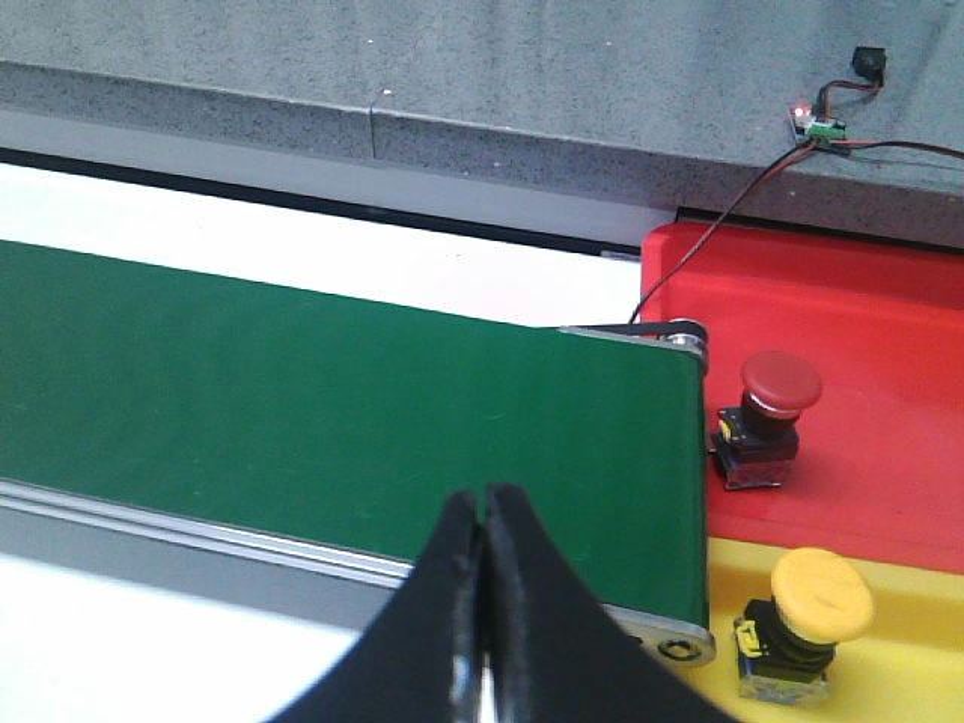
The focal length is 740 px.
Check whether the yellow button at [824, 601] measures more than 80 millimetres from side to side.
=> nope
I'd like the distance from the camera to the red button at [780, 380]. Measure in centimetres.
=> It's 36.8 centimetres away.
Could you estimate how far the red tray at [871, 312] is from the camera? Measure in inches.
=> Roughly 20.5 inches from the viewpoint.
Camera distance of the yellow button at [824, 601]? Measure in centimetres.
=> It's roughly 28.3 centimetres from the lens.
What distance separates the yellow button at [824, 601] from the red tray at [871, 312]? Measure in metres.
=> ~0.303 metres
